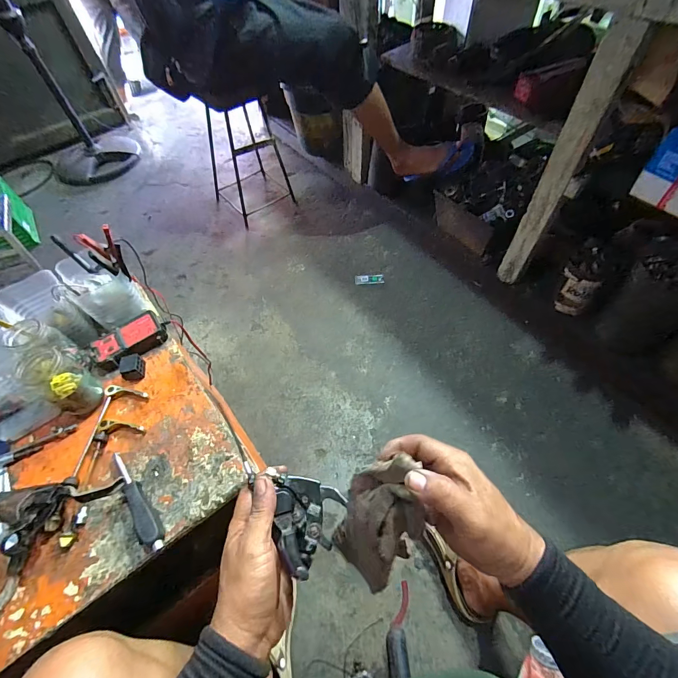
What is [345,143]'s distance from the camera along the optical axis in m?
1.458

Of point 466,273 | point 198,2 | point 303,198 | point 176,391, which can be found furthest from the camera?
point 303,198

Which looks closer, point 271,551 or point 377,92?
point 271,551

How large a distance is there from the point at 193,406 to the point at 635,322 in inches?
43.12

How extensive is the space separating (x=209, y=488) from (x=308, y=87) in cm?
153.1

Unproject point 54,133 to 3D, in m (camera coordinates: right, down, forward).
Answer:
(-1.526, -1.103, 1.908)

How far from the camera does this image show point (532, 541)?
0.975 ft

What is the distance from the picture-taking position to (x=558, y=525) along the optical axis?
84.8 cm

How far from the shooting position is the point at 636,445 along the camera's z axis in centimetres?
90.9

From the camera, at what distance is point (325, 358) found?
3.627 ft

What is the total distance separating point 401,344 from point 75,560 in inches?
35.25

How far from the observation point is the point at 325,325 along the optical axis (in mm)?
1177

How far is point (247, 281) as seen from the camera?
4.290ft

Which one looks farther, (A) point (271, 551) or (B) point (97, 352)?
(B) point (97, 352)

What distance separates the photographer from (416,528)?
0.356 metres

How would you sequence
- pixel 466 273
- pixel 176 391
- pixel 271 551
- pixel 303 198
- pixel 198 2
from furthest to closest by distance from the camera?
pixel 303 198 > pixel 466 273 > pixel 198 2 > pixel 176 391 > pixel 271 551

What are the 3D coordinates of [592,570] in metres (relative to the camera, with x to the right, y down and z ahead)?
(0.295, 0.270, 0.414)

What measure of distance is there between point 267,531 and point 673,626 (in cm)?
37.1

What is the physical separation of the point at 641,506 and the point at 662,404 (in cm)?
27.8

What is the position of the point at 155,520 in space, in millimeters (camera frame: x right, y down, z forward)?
(-226, 223, 439)

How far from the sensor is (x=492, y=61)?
3.407 feet

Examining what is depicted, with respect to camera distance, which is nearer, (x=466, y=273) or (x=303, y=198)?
(x=466, y=273)

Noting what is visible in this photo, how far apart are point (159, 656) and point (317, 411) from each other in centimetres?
66.0
